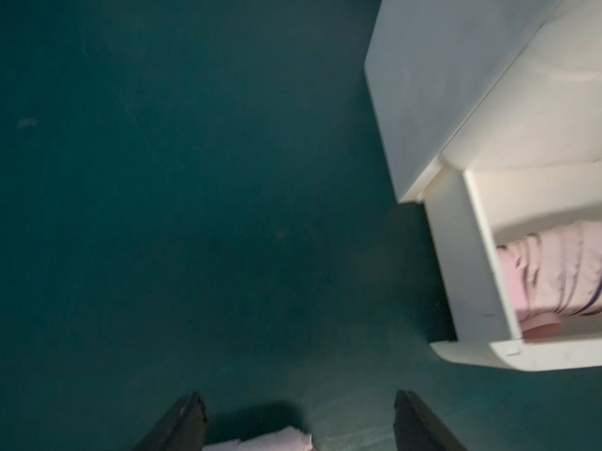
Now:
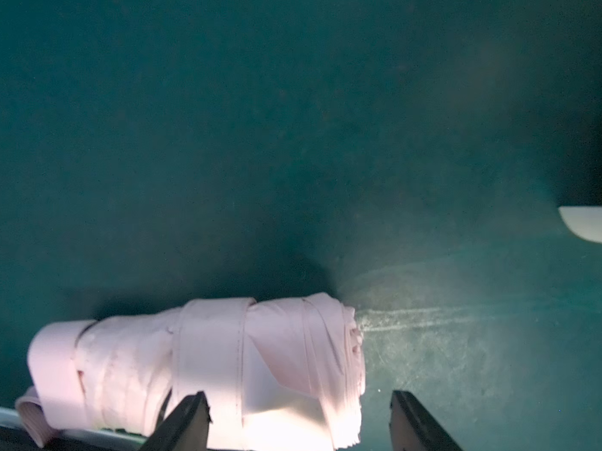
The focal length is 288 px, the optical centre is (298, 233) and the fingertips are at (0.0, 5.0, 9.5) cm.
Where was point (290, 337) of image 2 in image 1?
out of view
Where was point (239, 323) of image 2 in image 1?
out of view
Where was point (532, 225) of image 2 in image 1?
[417, 356]
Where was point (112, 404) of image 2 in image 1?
out of view
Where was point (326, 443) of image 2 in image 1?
out of view
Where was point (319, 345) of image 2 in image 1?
out of view
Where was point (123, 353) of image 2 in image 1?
out of view
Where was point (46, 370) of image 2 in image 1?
out of view
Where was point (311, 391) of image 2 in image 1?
out of view
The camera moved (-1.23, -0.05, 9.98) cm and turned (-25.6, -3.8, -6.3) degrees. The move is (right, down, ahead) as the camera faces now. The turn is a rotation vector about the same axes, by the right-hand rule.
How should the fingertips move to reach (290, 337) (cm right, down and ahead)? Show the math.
In image 1: out of view, so can't triangulate
Depth by eye ≈ 12.0 cm
Right of the camera ≈ -0.3 cm
Down from the camera ≈ 4.1 cm
Offset = (right, down, depth) - fingertips = (-0.3, 4.1, 12.0) - (0.0, 5.0, 9.5) = (-0.3, -0.9, 2.5) cm
If I closed now, would that point be between the fingertips? no
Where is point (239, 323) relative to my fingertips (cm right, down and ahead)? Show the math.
In image 1: out of view, so can't triangulate
Depth by eye ≈ 12.4 cm
Right of the camera ≈ -2.5 cm
Down from the camera ≈ 3.6 cm
Offset = (right, down, depth) - fingertips = (-2.5, 3.6, 12.4) - (0.0, 5.0, 9.5) = (-2.5, -1.4, 2.9) cm
If I closed now, would that point be between the fingertips? no
